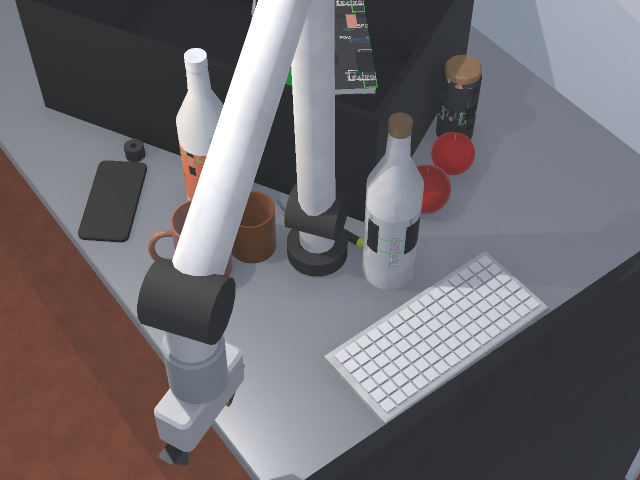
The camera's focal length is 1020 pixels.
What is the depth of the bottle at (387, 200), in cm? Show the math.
Physical size ≈ 7.3 cm
Edge pixels: (366, 198), (421, 204)
Apparent size = sqrt((421 - 366)^2 + (204 - 198)^2) = 55 px
Depth = focal length * physical size / apparent size = 1020 * 7.3 / 55 = 135.4 cm
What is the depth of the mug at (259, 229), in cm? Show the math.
Physical size ≈ 9.9 cm
Edge pixels: (249, 262), (270, 198)
Apparent size = sqrt((270 - 249)^2 + (262 - 198)^2) = 67 px
Depth = focal length * physical size / apparent size = 1020 * 9.9 / 67 = 150.7 cm
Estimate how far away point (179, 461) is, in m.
1.118
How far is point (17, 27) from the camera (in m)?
1.842
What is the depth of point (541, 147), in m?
1.651
